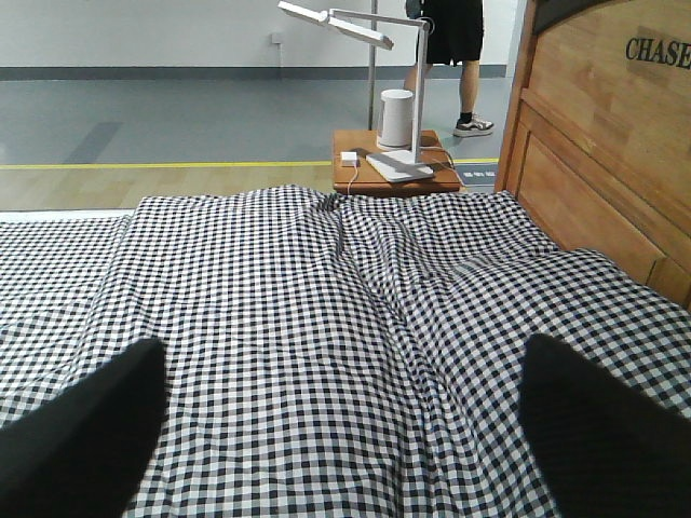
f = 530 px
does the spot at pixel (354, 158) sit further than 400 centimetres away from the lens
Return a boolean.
false
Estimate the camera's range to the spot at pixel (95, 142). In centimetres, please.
approximately 343.7 centimetres
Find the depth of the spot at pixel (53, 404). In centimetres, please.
approximately 8.5 centimetres
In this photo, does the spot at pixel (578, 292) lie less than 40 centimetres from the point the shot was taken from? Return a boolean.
false
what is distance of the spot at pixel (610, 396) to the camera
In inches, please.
approximately 3.5 inches
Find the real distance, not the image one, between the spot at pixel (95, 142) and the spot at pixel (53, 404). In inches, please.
approximately 148.0 inches
